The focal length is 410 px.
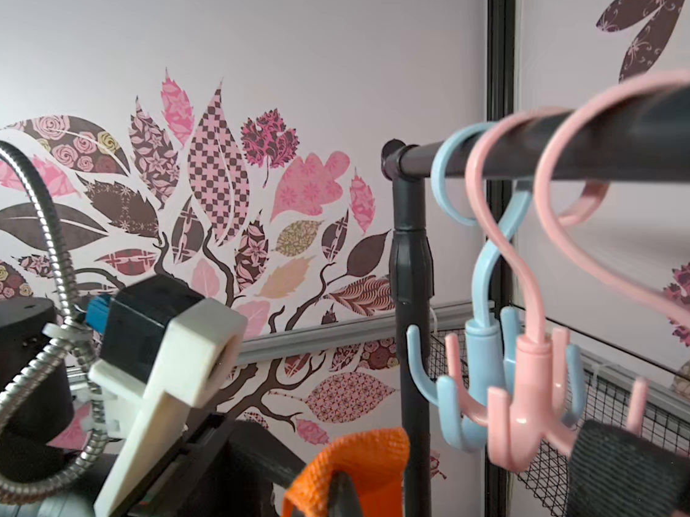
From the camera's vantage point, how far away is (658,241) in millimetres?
491

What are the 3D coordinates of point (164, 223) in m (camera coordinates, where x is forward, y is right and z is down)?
(0.599, -0.269, -0.048)

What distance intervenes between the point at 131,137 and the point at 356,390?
512 mm

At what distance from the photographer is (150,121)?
573mm

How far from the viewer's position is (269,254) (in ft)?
2.120

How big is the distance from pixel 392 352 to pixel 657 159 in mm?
654

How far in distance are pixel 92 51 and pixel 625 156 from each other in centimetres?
64.4

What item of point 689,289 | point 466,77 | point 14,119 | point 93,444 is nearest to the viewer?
point 93,444

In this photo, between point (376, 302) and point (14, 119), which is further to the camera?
point (376, 302)

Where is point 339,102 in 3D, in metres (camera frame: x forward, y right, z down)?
(0.642, -0.010, -0.224)

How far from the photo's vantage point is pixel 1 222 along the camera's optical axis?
1.779 feet

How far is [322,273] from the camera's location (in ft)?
2.208

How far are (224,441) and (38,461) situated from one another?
0.082m

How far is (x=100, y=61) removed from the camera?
21.47 inches

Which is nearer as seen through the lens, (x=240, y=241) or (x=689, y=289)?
(x=689, y=289)

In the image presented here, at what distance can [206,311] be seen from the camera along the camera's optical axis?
160 mm

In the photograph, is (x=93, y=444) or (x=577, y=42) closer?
(x=93, y=444)

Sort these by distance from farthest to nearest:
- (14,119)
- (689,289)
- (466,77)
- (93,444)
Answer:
1. (466,77)
2. (14,119)
3. (689,289)
4. (93,444)

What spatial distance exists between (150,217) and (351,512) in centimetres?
59.6

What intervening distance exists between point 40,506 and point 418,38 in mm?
689

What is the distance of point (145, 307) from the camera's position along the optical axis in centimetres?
15.0

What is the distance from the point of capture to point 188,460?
0.611ft

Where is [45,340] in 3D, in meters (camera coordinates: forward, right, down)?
(0.191, -0.145, 0.037)
